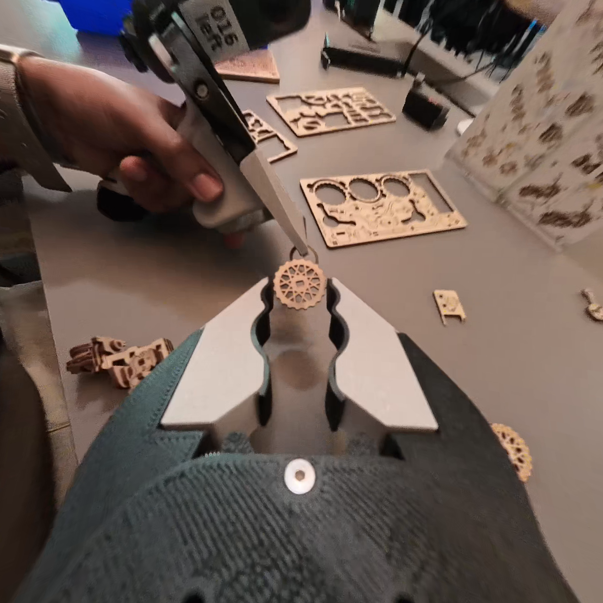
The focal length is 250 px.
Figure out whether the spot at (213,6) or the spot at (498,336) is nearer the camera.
Pretty sure it's the spot at (213,6).
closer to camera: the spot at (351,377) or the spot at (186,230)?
I'd say the spot at (351,377).
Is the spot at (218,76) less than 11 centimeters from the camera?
no
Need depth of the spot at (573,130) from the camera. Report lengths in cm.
About 25.0 centimeters from the camera.
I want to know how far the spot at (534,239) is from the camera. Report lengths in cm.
Looks like 28.5 centimeters.
